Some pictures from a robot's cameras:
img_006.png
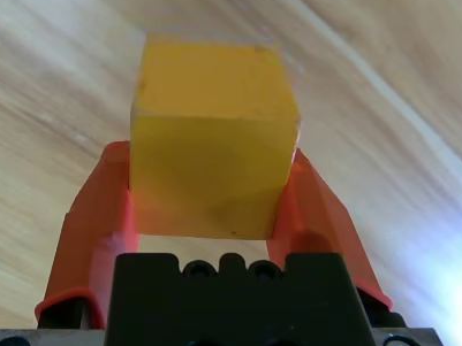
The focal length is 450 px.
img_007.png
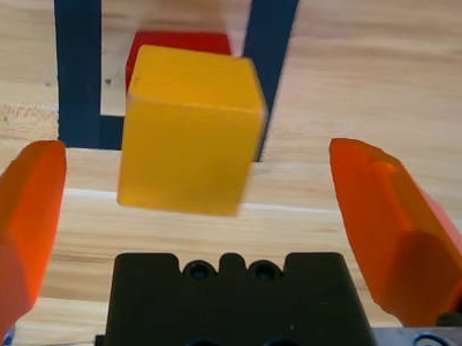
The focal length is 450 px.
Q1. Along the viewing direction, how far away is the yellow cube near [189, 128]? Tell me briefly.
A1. The camera is separated from the yellow cube near [189, 128] by 12.6 centimetres.

